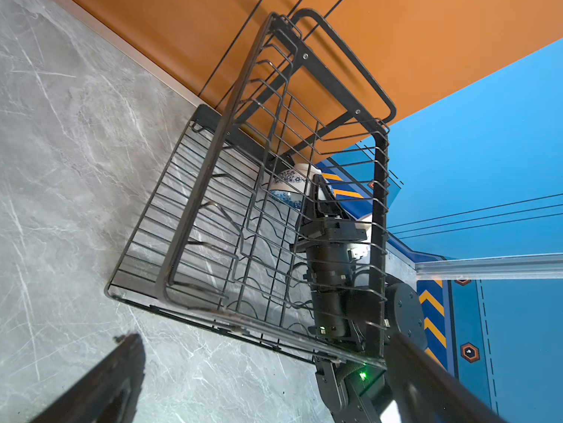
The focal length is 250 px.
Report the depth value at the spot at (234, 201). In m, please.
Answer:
0.461 meters.
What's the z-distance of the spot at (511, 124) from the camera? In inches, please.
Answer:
15.7 inches.
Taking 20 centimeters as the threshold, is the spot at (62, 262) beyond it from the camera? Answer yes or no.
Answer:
Yes.
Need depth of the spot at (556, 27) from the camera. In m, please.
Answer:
0.291 meters.
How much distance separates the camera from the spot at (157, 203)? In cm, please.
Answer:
37.2 centimeters.
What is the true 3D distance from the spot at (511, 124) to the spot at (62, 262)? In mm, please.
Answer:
649 millimeters.
